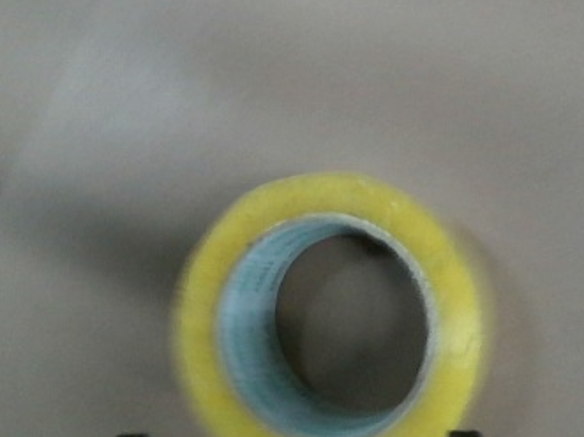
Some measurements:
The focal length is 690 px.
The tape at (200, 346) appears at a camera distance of 9 inches.
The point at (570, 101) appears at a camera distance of 10 inches.
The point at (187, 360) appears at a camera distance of 9 inches.
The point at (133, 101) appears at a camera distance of 12 inches.
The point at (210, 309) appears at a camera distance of 9 inches.
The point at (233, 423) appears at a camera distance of 9 inches.
